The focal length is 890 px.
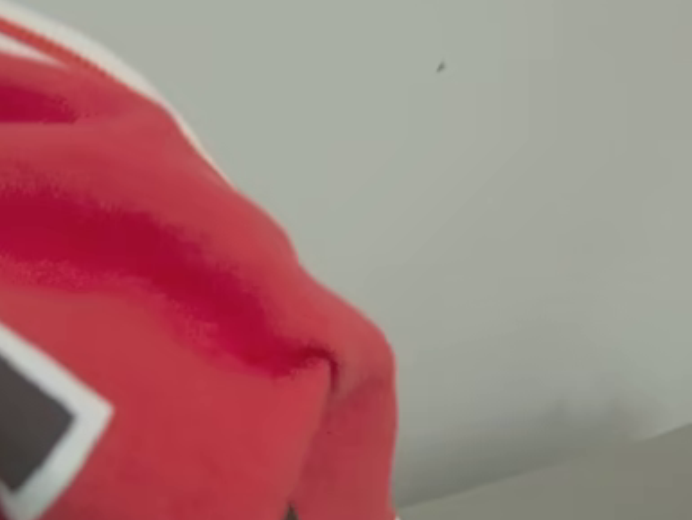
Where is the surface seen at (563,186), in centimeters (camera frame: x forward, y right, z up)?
(56.6, 12.8, 4.2)

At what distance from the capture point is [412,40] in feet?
1.412

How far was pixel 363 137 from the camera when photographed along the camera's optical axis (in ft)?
1.439

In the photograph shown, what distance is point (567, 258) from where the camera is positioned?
60.9cm

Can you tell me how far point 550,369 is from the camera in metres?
0.675

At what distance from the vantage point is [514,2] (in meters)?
0.462

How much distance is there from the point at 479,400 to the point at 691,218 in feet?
0.739

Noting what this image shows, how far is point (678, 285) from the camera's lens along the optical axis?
2.477ft

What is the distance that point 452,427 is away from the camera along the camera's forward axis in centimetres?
62.8

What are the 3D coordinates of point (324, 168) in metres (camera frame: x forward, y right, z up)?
(0.430, -0.013, 0.043)

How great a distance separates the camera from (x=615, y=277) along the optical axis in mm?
668

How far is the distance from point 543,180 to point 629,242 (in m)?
0.139

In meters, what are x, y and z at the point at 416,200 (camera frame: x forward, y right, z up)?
(0.484, 0.034, 0.030)

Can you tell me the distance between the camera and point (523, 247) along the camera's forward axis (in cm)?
57.0
